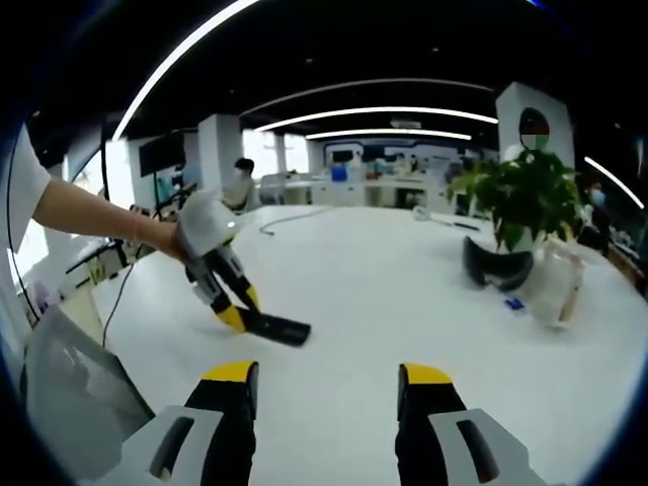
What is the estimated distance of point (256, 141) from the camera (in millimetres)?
4655

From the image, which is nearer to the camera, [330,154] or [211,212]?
[211,212]

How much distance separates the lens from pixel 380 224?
815mm

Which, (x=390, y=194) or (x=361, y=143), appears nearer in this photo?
(x=390, y=194)

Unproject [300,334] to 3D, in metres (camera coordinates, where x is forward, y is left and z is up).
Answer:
(0.284, 0.034, -0.101)

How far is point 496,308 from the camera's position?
29.4cm

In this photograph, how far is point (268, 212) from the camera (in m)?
1.196

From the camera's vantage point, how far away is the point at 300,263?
20.58 inches

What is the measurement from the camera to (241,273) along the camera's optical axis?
0.324m

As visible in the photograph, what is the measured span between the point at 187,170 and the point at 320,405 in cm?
308.2

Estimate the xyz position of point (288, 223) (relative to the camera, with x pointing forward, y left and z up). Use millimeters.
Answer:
(904, 158, 164)

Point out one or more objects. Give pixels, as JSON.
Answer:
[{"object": "clear container", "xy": [553, 284]}, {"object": "potted plant", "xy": [520, 201]}]

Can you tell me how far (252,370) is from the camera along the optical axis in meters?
0.091

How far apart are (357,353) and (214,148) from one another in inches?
171.55

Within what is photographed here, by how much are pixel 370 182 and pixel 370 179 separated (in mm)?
558

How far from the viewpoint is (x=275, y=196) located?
294.7cm

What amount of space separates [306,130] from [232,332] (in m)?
6.195

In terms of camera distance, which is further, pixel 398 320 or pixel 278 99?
pixel 278 99
